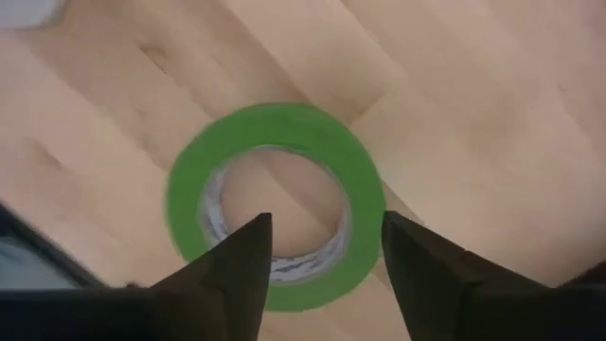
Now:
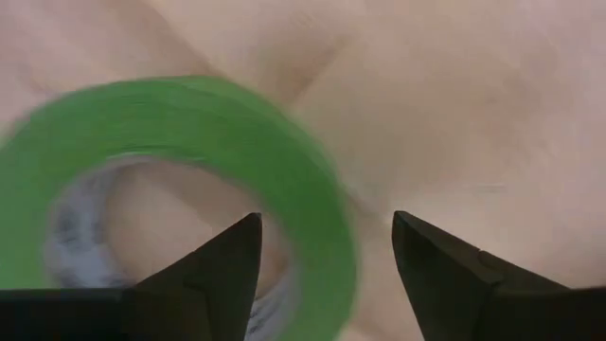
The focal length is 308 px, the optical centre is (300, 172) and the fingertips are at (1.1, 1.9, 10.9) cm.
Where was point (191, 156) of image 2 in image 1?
[300, 149]
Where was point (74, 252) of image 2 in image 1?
[210, 206]
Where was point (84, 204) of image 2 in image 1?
[220, 176]
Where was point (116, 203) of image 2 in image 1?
[234, 176]
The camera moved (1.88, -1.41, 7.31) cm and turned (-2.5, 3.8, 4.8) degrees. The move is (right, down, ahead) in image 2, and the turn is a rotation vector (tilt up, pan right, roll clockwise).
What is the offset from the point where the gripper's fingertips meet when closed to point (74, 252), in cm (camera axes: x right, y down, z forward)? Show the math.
Match in image 1: (210, 206)
Lens distortion: small
Without the rotation = (210, 206) rotated by (2.5, -3.8, -4.8) degrees = (191, 201)
Shift in x = 191 − 74 = 117 px
Pixels from centre = 191 − 300 = -109 px
Depth = (focal length × move right − pixels from centre × move ahead) / shift = (308 × 1.88 − (-109) × 7.31) / 117 = (579.04 − (-796.79)) / 117 = 1375.83 / 117 = 11.8 cm
Right of the camera = (x − centre x) × depth / focal length = (74 − 300) × 11.8 / 308 = -8.7 cm
Down from the camera = (y − centre y) × depth / focal length = (252 − 172) × 11.8 / 308 = 3.1 cm
Offset = (right, down, depth) − fingertips = (-8.7, 3.1, 11.8) − (1.1, 1.9, 10.9) = (-9.8, 1.2, 0.9) cm
Between the fingers? no
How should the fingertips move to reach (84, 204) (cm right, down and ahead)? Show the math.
Match in image 1: (220, 176)
Lens distortion: small
Without the rotation = (220, 176) rotated by (2.5, -3.8, -4.8) degrees = (198, 170)
Shift in x = 198 − 84 = 114 px
Pixels from centre = 198 − 300 = -102 px
Depth = (focal length × move right − pixels from centre × move ahead) / shift = (308 × 1.88 − (-102) × 7.31) / 114 = (579.04 − (-745.62)) / 114 = 1324.66 / 114 = 11.6 cm
Right of the camera = (x − centre x) × depth / focal length = (84 − 300) × 11.6 / 308 = -8.1 cm
Down from the camera = (y − centre y) × depth / focal length = (204 − 172) × 11.6 / 308 = 1.2 cm
Offset = (right, down, depth) − fingertips = (-8.1, 1.2, 11.6) − (1.1, 1.9, 10.9) = (-9.2, -0.7, 0.7) cm
Between the fingers? no
